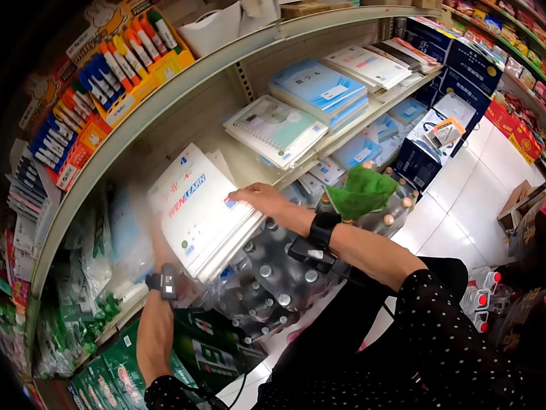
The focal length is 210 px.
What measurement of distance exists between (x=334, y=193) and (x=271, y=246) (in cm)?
20.0

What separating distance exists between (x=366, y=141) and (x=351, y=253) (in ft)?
2.25

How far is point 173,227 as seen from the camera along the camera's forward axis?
1.303ft

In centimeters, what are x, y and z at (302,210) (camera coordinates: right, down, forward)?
(4.9, 1.0, 34.6)

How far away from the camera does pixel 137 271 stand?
0.41 meters

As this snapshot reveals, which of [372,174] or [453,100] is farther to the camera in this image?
[453,100]

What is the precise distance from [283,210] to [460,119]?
0.95 m

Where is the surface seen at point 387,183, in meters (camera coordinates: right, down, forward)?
(0.254, -0.049, 0.418)

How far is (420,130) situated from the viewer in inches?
23.75

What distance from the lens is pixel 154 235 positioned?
0.41 m

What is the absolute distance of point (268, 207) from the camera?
1.201ft

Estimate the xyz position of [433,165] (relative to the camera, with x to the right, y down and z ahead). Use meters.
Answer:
(0.552, -0.142, 0.565)

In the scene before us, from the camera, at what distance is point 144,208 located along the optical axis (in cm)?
45.0

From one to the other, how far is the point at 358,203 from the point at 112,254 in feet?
1.97

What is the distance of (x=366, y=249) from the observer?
26.7 centimetres

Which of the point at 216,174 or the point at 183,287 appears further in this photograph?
the point at 183,287

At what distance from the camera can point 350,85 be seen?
0.51m

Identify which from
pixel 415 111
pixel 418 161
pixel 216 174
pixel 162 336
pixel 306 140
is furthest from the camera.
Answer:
pixel 415 111

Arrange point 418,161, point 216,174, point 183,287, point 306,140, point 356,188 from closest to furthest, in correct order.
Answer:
point 216,174 → point 356,188 → point 306,140 → point 418,161 → point 183,287

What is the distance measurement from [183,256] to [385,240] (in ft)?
1.13

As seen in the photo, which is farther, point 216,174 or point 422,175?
point 422,175

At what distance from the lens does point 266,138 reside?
1.751ft

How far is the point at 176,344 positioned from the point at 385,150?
1046 millimetres
